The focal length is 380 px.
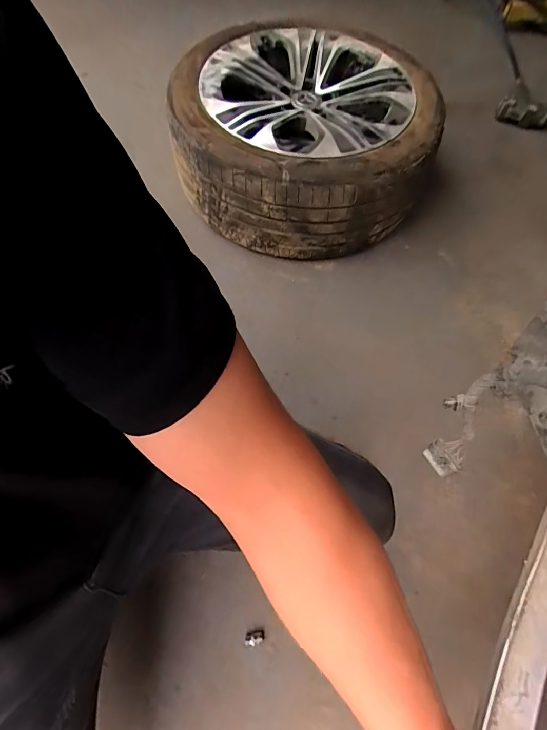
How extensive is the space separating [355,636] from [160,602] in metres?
0.532

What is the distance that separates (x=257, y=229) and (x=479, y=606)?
87.9 centimetres

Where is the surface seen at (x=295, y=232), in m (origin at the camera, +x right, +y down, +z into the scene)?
(0.051, -0.305, 0.880)

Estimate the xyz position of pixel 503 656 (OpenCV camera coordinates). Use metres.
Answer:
(0.180, 0.228, 0.300)

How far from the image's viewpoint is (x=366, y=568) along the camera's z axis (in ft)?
0.710

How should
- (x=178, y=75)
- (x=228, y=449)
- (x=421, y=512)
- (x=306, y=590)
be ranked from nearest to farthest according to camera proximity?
(x=228, y=449) → (x=306, y=590) → (x=421, y=512) → (x=178, y=75)

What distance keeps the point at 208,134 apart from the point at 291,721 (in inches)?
42.96

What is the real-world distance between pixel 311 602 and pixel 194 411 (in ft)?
0.460

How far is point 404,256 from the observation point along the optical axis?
3.388ft

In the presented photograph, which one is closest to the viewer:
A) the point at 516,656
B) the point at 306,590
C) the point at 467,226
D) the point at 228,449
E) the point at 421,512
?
the point at 228,449

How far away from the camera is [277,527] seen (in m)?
0.217

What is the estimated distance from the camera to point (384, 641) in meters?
0.214

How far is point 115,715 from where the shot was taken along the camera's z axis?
58.3 cm

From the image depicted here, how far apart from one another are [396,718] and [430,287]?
0.896m

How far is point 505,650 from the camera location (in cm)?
30.2

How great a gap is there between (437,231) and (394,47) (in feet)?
1.522

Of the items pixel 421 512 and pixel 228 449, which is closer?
pixel 228 449

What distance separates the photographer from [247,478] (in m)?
0.203

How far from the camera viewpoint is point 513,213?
108.5 centimetres

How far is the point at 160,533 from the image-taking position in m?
0.438

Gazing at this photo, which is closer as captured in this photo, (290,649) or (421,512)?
(290,649)

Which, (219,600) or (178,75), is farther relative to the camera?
(178,75)

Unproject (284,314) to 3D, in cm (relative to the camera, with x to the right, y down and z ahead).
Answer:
(2.6, -12.2, 93.5)
